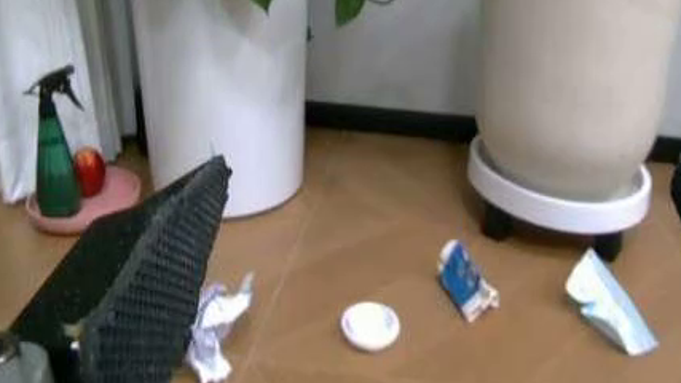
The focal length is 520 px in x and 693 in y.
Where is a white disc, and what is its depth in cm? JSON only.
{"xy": [369, 329], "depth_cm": 85.4}
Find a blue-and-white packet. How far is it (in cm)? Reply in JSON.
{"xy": [463, 278], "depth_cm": 92.9}
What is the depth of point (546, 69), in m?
0.98
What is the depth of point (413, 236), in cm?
111.6
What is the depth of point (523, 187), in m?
1.08
